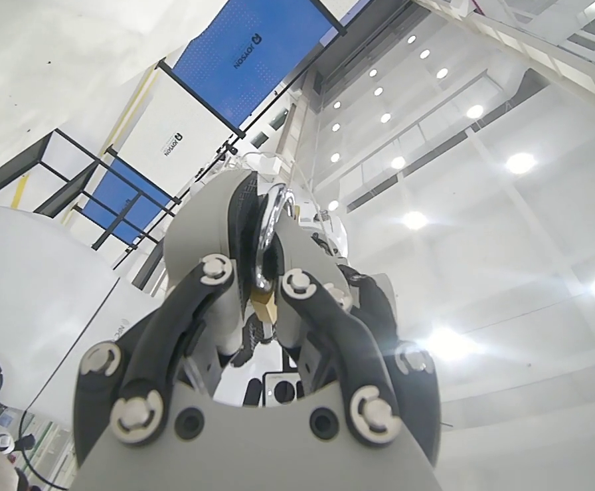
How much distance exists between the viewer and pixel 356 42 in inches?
476.52

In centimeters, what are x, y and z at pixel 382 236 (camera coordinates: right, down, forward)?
(257.3, -30.3, 1006.4)

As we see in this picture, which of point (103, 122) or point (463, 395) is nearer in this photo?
point (103, 122)

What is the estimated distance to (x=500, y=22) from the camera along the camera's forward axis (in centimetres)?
873.6

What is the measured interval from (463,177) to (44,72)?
1024.0 centimetres

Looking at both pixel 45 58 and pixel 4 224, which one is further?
pixel 4 224

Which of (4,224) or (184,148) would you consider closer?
(4,224)

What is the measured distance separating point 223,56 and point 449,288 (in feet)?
25.223

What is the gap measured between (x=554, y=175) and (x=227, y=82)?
8062 millimetres

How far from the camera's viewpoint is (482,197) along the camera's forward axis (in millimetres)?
8564

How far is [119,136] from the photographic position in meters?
3.977

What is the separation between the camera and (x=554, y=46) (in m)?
7.334

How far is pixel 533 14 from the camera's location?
27.864 ft

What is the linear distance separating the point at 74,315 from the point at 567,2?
12.405 m

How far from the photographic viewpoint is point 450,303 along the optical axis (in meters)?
8.307

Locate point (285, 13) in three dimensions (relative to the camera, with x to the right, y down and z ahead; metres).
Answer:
(-0.093, -2.059, 2.581)

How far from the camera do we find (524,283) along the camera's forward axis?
290.08 inches
